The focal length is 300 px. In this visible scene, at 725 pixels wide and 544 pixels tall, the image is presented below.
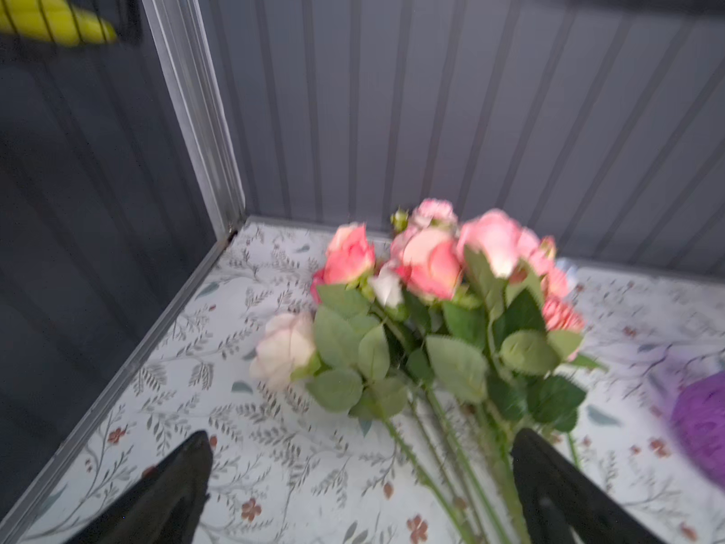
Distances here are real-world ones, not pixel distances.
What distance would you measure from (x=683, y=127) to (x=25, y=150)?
0.665 meters

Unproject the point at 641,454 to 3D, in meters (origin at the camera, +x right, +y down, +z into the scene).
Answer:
(0.252, 0.153, 0.275)

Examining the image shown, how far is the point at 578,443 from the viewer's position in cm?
27.9

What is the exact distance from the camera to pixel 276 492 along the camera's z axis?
0.243 metres

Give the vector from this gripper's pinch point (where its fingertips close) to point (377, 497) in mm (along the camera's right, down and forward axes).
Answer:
(13, 117, 149)

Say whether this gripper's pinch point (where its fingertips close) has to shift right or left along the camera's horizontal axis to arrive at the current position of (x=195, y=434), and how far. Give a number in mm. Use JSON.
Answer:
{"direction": "left", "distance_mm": 47}

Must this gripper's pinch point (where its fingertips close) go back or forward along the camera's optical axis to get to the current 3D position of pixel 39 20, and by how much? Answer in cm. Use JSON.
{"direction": "forward", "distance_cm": 2.2}

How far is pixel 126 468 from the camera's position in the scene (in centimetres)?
25.0

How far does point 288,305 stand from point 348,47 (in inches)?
11.81

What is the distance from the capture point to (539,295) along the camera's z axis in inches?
9.90

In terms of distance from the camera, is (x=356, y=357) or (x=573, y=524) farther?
(x=356, y=357)

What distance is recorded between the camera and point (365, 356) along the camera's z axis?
29.1 cm

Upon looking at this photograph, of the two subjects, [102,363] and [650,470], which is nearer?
[650,470]

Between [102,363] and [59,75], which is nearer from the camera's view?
[59,75]

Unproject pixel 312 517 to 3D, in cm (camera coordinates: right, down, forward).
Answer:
(-3.8, 17.5, 23.3)

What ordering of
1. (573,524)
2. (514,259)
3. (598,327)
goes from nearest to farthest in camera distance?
(573,524) < (514,259) < (598,327)

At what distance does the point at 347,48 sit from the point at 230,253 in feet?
0.961

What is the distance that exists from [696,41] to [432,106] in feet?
0.869

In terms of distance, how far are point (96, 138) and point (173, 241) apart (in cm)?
15.2

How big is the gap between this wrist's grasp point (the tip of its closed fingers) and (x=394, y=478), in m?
0.194

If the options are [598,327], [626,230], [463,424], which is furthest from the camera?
[626,230]

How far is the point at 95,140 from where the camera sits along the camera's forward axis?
29.8cm

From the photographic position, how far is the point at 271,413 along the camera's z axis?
0.936ft

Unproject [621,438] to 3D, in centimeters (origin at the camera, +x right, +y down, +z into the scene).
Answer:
(24.0, 14.5, 28.4)

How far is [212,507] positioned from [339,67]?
0.442 meters

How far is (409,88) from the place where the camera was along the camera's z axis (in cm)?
38.3

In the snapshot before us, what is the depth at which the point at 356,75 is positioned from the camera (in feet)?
1.258
